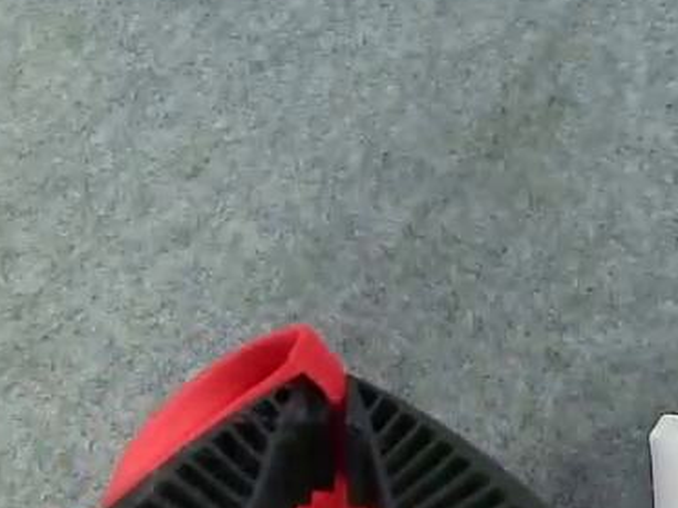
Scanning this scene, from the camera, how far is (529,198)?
34.2cm

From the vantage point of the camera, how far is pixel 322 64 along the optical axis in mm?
379

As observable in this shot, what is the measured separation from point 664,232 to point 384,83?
0.136 m

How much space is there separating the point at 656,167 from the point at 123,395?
0.240 m

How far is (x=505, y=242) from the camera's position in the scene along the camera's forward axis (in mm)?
340

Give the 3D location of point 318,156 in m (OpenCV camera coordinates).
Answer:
(-0.009, -0.043, 0.367)

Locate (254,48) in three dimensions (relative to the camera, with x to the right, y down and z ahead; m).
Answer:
(-0.039, -0.096, 0.389)

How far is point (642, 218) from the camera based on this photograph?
1.075ft

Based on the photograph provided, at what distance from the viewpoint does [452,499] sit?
0.103m

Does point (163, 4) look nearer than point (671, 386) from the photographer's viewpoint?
No

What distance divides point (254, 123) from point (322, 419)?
0.861ft

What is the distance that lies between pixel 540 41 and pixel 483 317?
124 mm

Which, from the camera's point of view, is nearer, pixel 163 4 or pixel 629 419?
pixel 629 419

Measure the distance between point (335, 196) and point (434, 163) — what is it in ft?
0.148

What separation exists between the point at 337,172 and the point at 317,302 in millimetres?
58

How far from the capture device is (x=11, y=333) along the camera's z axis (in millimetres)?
376

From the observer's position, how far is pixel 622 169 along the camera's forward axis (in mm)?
334

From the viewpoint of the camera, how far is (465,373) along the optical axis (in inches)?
12.98

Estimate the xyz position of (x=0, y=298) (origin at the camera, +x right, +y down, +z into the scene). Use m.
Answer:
(-0.152, 0.020, 0.382)

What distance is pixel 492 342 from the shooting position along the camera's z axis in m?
0.331
